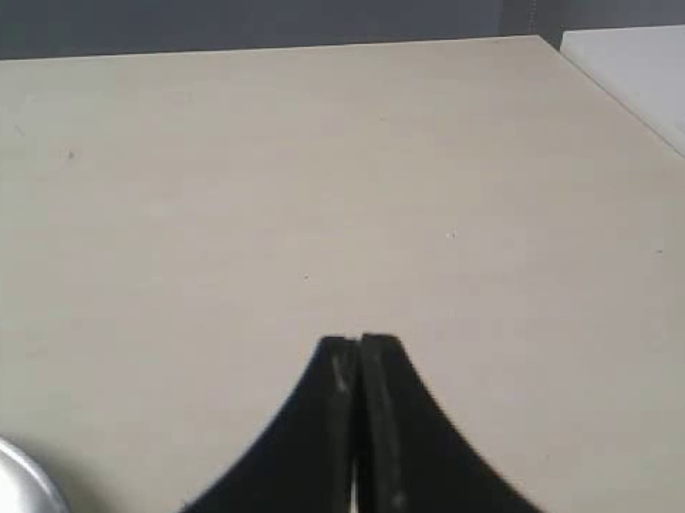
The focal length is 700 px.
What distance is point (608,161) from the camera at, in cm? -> approx. 50.9 centimetres
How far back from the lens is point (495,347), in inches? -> approx. 14.3 inches
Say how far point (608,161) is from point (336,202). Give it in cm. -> approx. 21.0 centimetres
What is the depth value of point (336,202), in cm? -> approx. 46.0 centimetres
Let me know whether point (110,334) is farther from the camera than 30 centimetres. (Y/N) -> Y
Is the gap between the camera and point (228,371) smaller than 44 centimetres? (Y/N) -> Y
